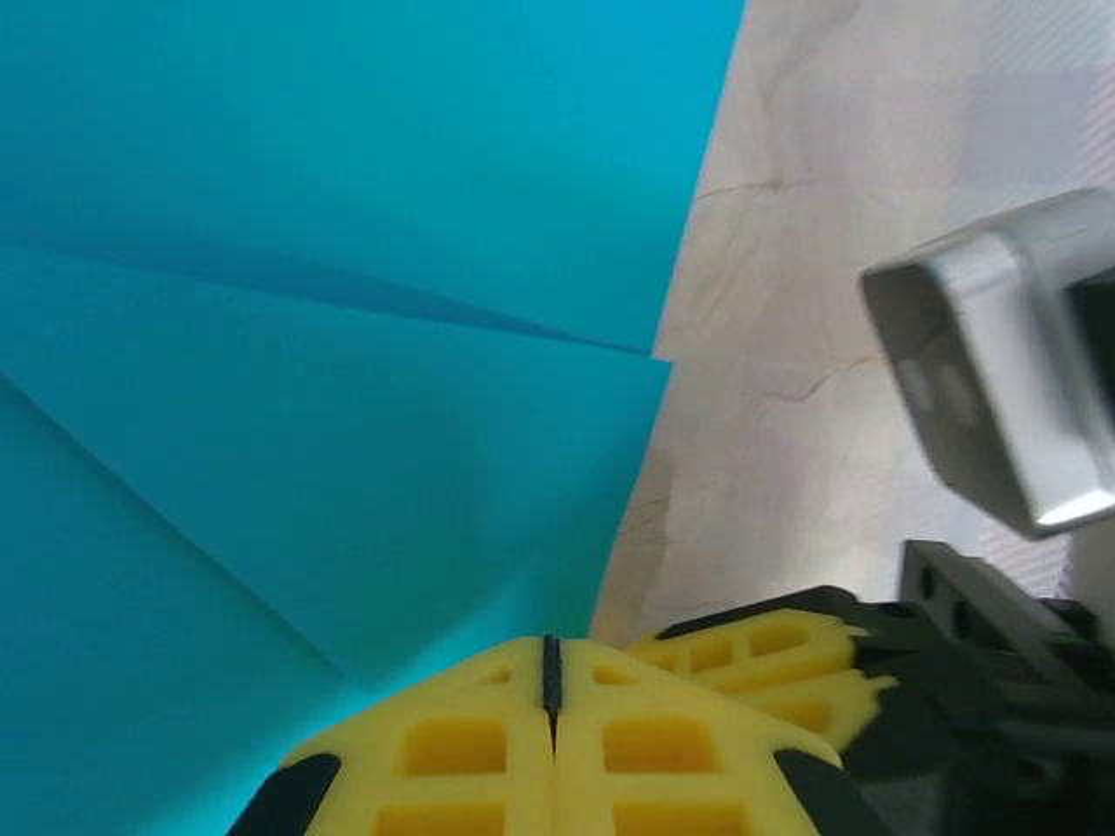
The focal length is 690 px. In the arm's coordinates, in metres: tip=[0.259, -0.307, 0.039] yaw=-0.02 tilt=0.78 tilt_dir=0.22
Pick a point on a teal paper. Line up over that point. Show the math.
Teal paper: at (490, 157)
Where the gripper would land: (464, 621)
Offset right in the picture ≈ 0.007 m
Offset up in the picture ≈ 0.068 m
Picture right, in the arm's axes = (cos(yaw), sin(yaw)) = (cos(-0.02), sin(-0.02)) = (1.000, -0.020)
Picture up, in the arm's axes = (-sin(yaw), cos(yaw)) = (0.020, 1.000)
Move = offset right × picture right + offset up × picture up = 0.007 × (1.000, -0.020) + 0.068 × (0.020, 1.000) = (0.008, 0.068) m
Target = tip + move = (0.259, -0.307) + (0.008, 0.068) = (0.267, -0.239) m
Distance to move = √(0.008² + 0.068²) = 0.068 m
Lined up before the move (within 0.02 m)? 0.068 ≥ 0.02, so no
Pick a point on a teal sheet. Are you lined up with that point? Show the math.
Teal sheet: at (281, 505)
Where the gripper would land: (464, 621)
Offset right in the picture ≈ -0.026 m
Offset up in the picture ≈ 0.027 m
Picture right, in the arm's axes = (cos(yaw), sin(yaw)) = (cos(-0.02), sin(-0.02)) = (1.000, -0.020)
Picture up, in the arm's axes = (-sin(yaw), cos(yaw)) = (0.020, 1.000)
Move = offset right × picture right + offset up × picture up = -0.026 × (1.000, -0.020) + 0.027 × (0.020, 1.000) = (-0.025, 0.028) m
Target = tip + move = (0.259, -0.307) + (-0.025, 0.028) = (0.234, -0.279) m
Distance to move = √((-0.025)² + 0.028²) = 0.038 m
Lined up (within 0.02 m)? 0.038 ≥ 0.02, so no
